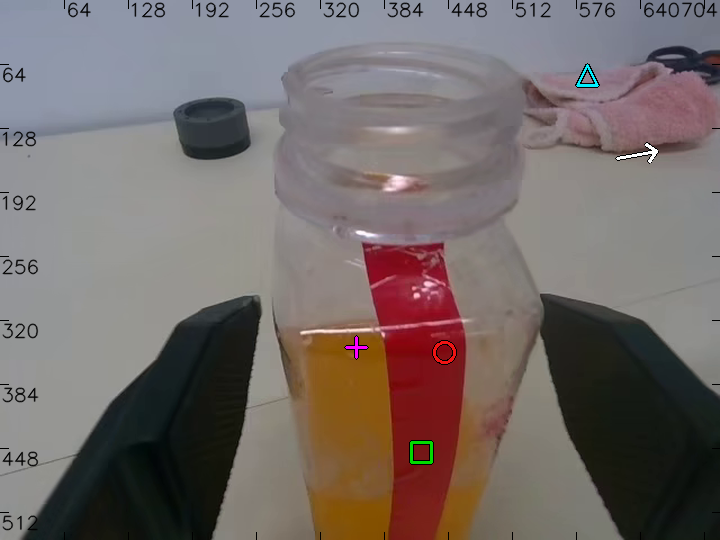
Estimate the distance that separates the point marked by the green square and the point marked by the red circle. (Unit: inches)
The segment joining the point marked by the green square and the point marked by the red circle has a length of 0.8 inches.

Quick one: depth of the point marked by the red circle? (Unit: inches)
Seen from the camera, the point marked by the red circle lies at a depth of 2.8 inches.

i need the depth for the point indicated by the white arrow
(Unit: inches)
From the viewpoint of this photo, the point indicated by the white arrow is 15.3 inches away.

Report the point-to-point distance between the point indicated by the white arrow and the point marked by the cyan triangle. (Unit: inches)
The distance of the point indicated by the white arrow from the point marked by the cyan triangle is about 4.5 inches.

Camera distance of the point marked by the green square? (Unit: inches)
The camera sees the point marked by the green square at a depth of 3.2 inches.

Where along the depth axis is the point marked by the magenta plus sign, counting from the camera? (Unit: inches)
Relative to the camera, the point marked by the magenta plus sign sits at a depth of 2.7 inches.

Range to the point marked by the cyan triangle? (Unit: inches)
Along the camera's viewing axis, the point marked by the cyan triangle is 17.7 inches out.

